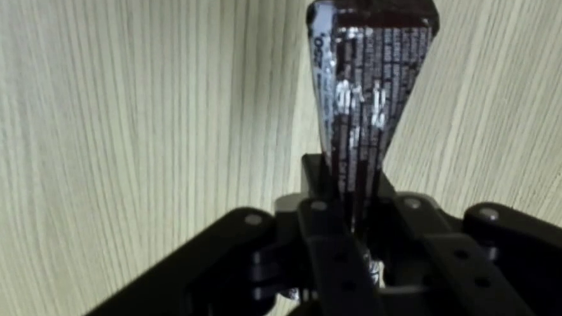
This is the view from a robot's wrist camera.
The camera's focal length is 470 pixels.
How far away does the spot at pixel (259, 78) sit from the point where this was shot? 23.2 cm
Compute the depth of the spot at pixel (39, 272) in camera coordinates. 27.9 cm
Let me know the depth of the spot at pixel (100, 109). 23.0 cm
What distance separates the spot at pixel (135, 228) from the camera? 27.0 cm
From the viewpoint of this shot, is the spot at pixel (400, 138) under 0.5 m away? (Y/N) Y
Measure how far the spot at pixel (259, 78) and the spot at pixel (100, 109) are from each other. 8.2 cm
